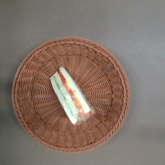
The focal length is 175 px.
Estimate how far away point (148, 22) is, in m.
0.448
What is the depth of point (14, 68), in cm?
47.1
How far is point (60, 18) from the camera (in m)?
0.444
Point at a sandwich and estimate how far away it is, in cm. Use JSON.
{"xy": [71, 96], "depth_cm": 38.5}
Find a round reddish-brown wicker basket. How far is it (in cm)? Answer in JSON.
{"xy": [38, 67], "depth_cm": 45.1}
